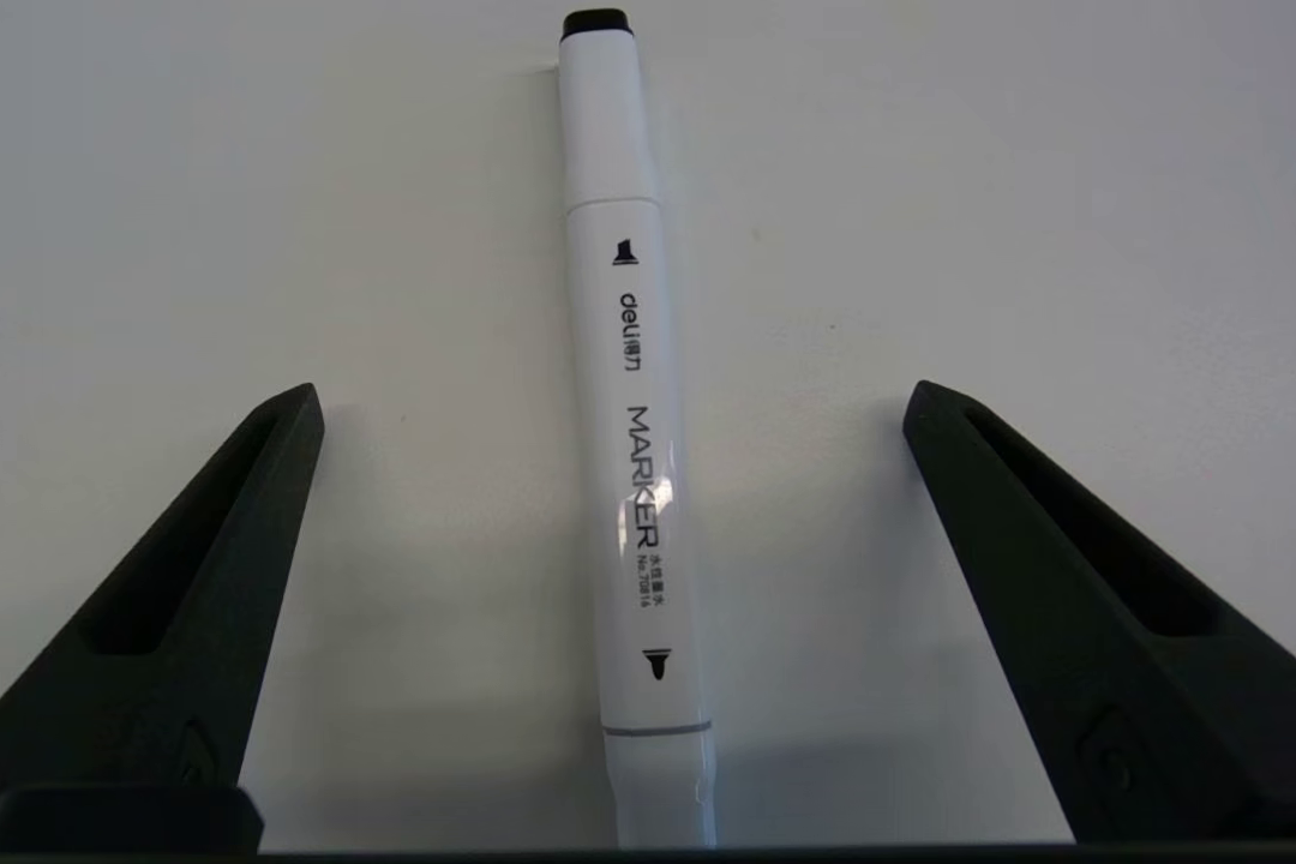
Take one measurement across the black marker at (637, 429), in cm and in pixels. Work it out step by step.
Actual size: about 1.6 cm
Edges: (585, 434), (683, 425)
Size in pixels = sqrt((683 - 585)^2 + (434 - 425)^2) = 98 px
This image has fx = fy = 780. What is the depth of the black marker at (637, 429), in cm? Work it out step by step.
Depth = focal length * actual size / size in pixels = 780 * 1.6 / 98 = 12.7 cm
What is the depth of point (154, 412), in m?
0.145
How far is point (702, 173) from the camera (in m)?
0.149
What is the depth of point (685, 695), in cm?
11.4
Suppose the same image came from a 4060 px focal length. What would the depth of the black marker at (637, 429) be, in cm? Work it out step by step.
Depth = focal length * actual size / size in pixels = 4060 * 1.6 / 98 = 66.3 cm
